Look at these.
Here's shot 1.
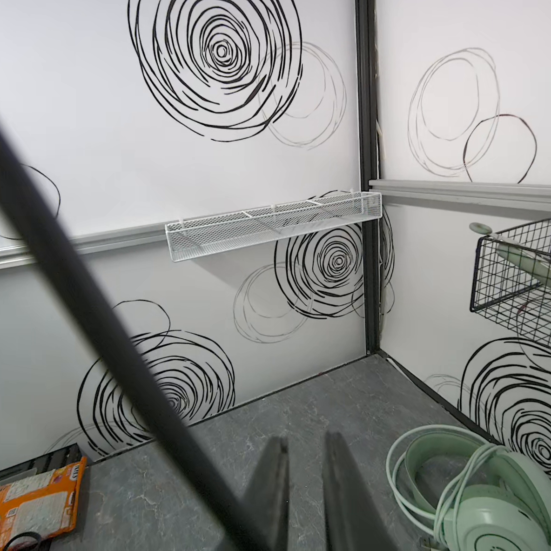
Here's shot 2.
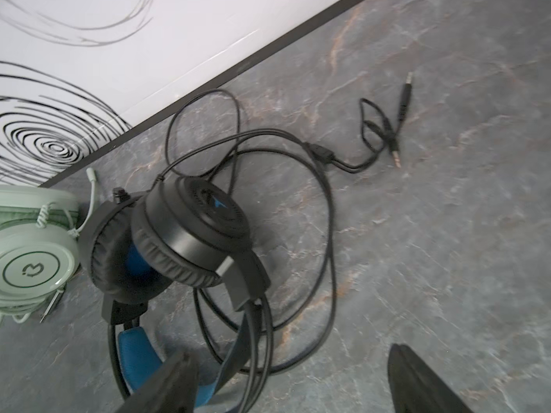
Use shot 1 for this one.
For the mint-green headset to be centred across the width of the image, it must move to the left.
